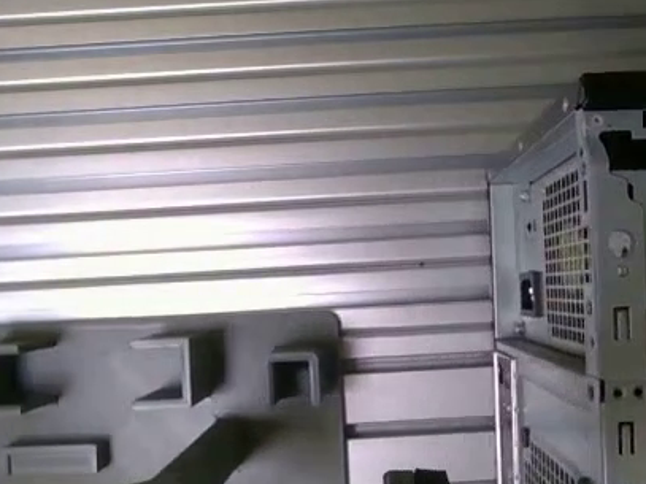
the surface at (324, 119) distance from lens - 15 inches
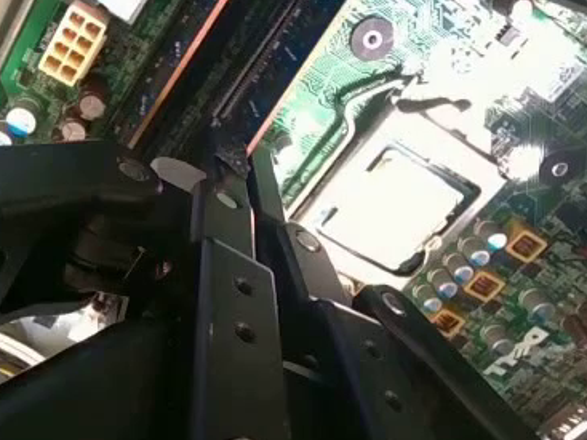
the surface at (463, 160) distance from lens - 8 inches
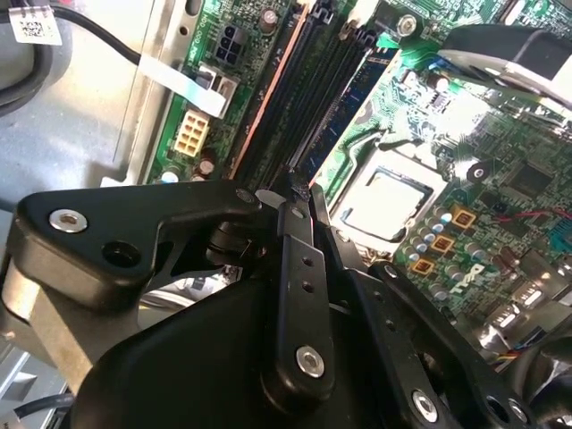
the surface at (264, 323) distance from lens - 3 inches
